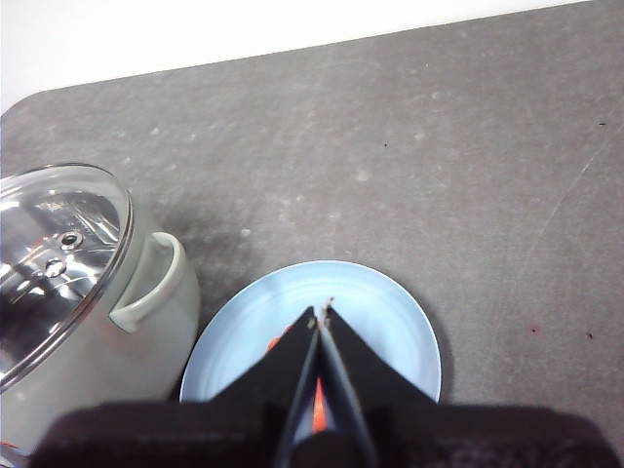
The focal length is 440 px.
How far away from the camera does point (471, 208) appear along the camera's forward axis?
0.423 metres

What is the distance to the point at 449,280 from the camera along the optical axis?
0.378 metres

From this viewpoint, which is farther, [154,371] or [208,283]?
[208,283]

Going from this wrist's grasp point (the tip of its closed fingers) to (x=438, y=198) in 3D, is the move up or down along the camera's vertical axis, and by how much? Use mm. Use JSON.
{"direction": "up", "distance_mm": 61}

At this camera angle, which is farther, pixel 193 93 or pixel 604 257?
pixel 193 93

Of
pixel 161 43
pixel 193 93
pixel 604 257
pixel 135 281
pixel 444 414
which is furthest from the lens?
pixel 161 43

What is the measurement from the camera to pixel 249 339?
1.263 ft

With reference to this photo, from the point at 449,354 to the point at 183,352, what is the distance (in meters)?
0.208

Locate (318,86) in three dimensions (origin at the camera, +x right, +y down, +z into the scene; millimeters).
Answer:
(-2, -216, 648)

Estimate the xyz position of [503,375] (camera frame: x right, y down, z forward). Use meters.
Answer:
(0.131, 0.102, 0.316)

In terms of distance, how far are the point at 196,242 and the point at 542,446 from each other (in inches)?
18.40

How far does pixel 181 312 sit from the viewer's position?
337 millimetres

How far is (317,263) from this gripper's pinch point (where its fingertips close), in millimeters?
263

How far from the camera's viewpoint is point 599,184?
403mm

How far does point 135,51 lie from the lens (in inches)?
31.96

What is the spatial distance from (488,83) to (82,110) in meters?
0.689

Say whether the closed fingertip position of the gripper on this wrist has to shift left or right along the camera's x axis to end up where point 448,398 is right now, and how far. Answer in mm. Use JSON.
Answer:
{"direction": "right", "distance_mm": 92}

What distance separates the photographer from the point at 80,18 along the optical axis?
77.7 cm

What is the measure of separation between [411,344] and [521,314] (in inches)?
3.44

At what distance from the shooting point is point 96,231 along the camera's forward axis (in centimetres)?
41.8

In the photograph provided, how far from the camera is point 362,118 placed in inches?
22.30

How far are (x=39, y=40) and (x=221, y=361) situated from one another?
0.788 meters

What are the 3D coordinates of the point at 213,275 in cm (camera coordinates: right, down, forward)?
(-10.9, 4.4, 45.1)

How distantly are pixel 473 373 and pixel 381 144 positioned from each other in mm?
290

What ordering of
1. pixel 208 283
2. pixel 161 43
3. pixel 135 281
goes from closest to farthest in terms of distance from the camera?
pixel 135 281
pixel 208 283
pixel 161 43

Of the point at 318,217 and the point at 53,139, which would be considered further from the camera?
the point at 53,139

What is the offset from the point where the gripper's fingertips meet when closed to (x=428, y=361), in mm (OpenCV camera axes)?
(79, 68, 186)
